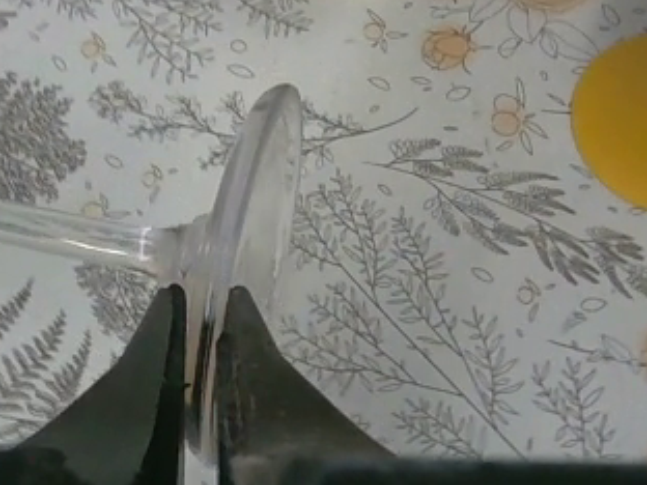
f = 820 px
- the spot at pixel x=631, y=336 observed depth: 30.6 centimeters
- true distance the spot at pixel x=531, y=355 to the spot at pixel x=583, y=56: 12.2 centimeters
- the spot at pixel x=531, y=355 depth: 30.2 centimeters
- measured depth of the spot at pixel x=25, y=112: 31.8 centimeters
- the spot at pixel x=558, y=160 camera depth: 32.2 centimeters
